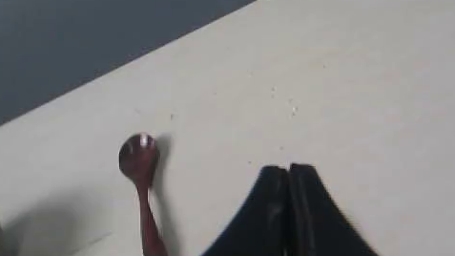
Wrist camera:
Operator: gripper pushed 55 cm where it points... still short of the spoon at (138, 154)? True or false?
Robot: false
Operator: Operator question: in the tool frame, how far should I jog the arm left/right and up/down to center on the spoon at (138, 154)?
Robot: left by 0.147 m, down by 0.166 m
